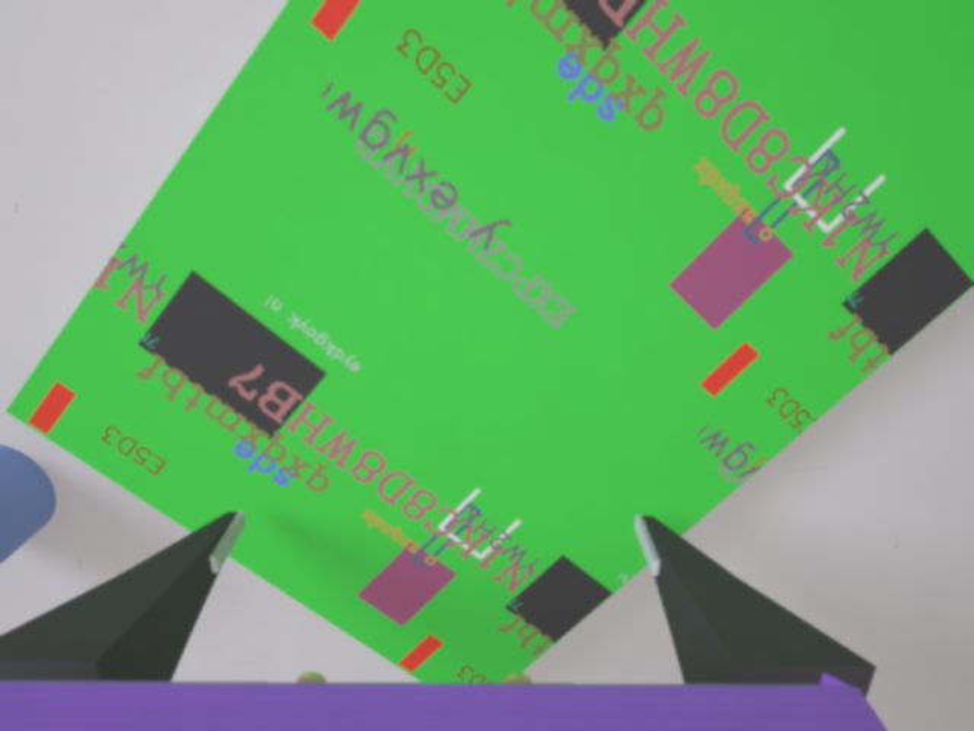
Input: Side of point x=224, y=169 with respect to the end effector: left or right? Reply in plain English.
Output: Horizontally, point x=224, y=169 is offset from the gripper to the left.
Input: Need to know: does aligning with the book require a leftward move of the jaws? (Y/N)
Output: N
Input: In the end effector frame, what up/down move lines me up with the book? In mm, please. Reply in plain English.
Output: In the eye-in-hand camera, the up/down gap between the gripper's aim and the book is 62 mm up.
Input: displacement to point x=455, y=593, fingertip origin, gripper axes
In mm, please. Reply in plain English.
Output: The gripper-frame move from the fingertips to point x=455, y=593 is 3 mm to the right, 31 mm down and 6 mm forward.
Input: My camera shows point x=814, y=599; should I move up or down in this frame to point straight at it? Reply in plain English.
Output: To aim directly at point x=814, y=599, the end effector must shift, in its own camera frame, down.
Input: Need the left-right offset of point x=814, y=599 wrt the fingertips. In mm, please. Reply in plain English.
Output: The left-right offset of point x=814, y=599 with respect to the end effector is 125 mm to the right.
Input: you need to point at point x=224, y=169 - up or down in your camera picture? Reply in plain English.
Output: In the wrist camera frame, the gripper points at point x=224, y=169 by going up.
